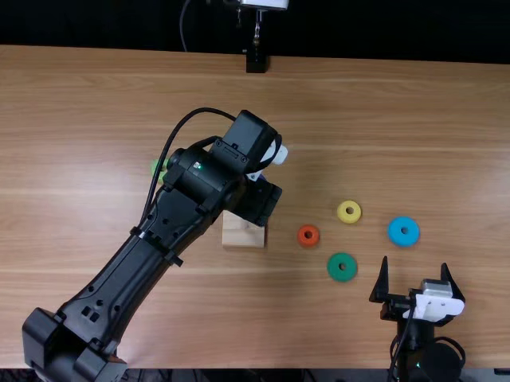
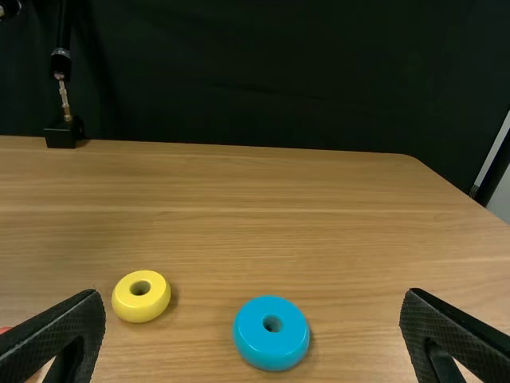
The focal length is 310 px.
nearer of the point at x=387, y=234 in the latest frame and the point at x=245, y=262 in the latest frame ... point at x=245, y=262 in the latest frame
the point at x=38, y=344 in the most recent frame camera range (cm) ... 6.8
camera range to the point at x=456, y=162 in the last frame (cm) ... 77.8
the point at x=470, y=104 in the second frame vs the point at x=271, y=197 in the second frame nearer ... point at x=271, y=197 in the second frame
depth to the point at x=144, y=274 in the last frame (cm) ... 28.2
